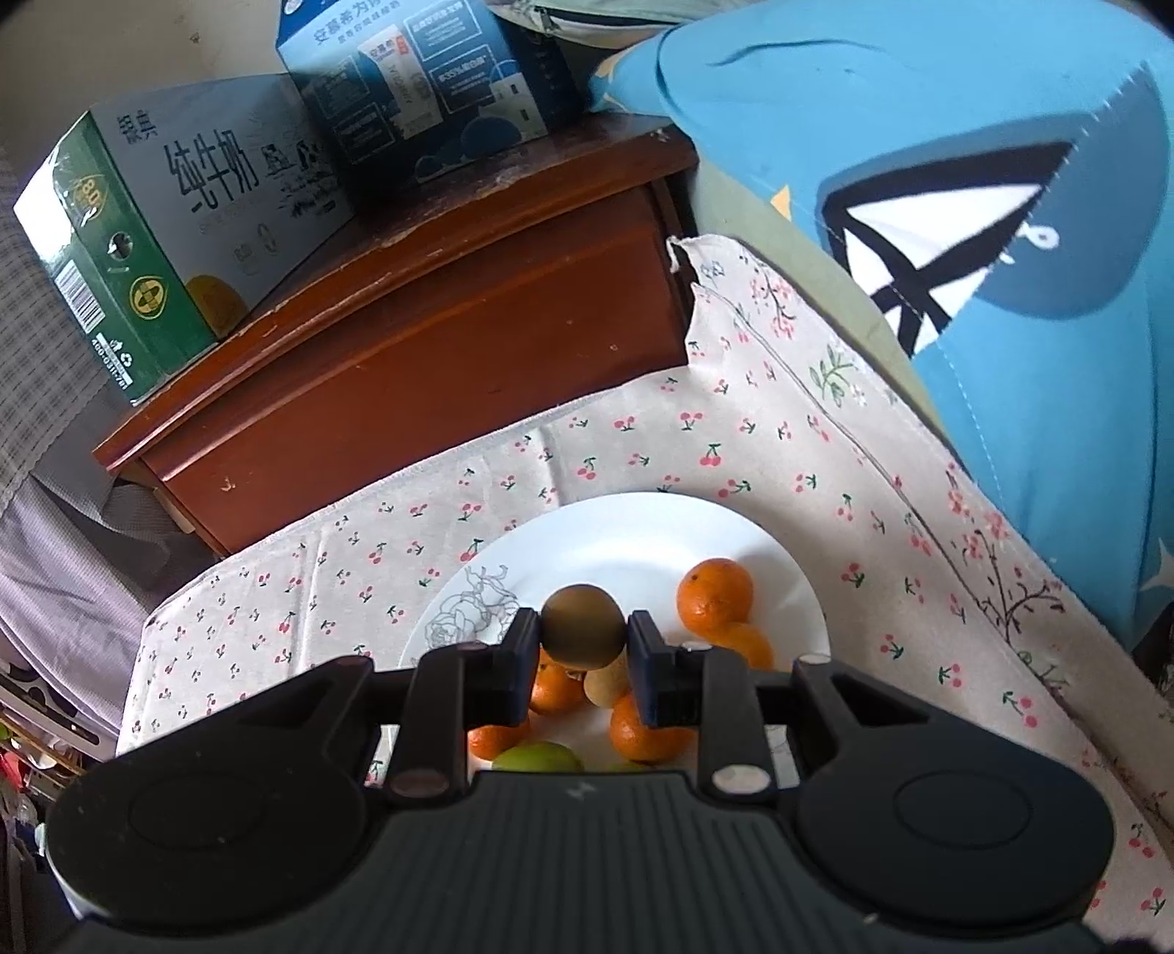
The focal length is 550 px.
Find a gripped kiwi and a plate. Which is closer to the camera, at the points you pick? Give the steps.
Gripped kiwi: pixel (582, 627), depth ≈ 13.7 cm
Plate: pixel (630, 529), depth ≈ 28.0 cm
Comparison: 13.7 < 28.0
Closer to the camera: gripped kiwi
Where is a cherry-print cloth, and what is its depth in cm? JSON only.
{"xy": [771, 456], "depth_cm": 28.6}
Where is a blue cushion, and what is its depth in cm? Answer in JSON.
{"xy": [954, 183], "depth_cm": 9.4}
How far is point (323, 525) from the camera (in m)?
0.396
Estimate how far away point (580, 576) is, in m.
0.278
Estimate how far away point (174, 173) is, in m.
0.242
